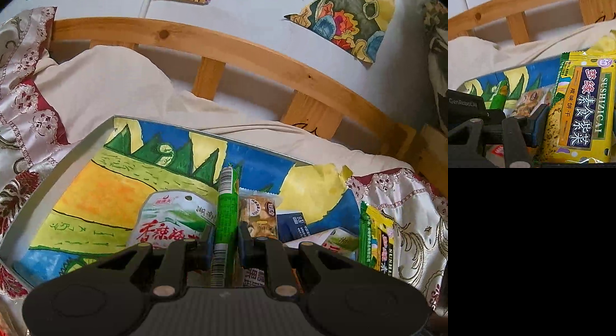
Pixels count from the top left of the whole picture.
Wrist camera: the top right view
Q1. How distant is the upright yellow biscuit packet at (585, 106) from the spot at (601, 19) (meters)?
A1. approx. 0.342 meters

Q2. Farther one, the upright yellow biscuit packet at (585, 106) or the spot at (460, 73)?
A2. the spot at (460, 73)

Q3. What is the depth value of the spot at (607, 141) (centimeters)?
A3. approx. 11.4 centimeters

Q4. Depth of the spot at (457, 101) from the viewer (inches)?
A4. approx. 5.6 inches

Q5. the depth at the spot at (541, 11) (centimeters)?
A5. approx. 46.8 centimeters

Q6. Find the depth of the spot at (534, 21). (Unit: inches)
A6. approx. 19.2 inches

